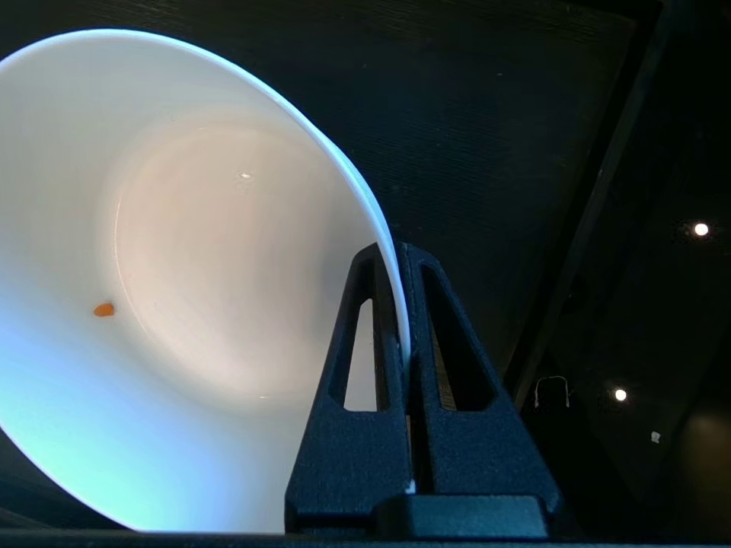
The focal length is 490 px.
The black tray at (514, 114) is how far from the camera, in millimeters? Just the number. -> 161
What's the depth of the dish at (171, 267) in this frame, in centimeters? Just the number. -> 16.8
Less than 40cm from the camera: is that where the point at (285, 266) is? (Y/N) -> Y.
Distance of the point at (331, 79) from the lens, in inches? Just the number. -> 6.6
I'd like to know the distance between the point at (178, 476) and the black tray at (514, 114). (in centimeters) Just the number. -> 15.5
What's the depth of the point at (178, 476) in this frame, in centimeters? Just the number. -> 14.6
